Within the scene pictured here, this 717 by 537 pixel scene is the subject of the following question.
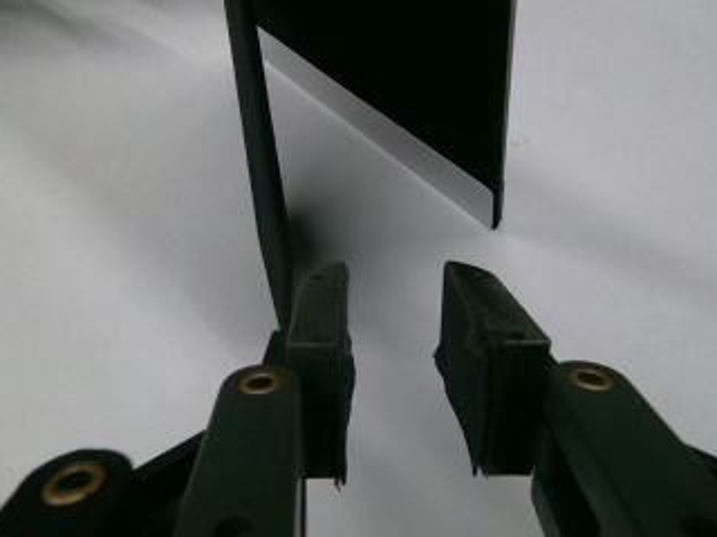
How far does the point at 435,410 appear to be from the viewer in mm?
151

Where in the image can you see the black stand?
(388, 86)

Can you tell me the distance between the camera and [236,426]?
0.062 metres

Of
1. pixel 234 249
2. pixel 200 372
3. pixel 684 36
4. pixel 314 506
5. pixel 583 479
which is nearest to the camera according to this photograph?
pixel 583 479

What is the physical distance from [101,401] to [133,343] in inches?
0.83

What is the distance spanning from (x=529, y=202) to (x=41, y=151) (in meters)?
0.216

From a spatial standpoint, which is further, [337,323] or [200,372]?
[200,372]

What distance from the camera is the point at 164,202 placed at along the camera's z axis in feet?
0.655

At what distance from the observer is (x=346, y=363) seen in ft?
0.265

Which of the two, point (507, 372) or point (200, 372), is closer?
point (507, 372)

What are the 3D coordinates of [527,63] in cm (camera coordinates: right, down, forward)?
(8.2, -10.0, 23.7)

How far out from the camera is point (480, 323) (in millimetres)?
81

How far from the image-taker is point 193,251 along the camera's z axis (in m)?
0.187

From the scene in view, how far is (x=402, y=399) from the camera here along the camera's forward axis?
0.503ft

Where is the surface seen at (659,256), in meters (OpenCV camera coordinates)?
(0.110, -0.005, 0.178)

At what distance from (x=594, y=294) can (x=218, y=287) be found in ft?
0.441

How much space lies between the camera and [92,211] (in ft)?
0.654

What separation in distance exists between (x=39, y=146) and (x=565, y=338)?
0.777 ft
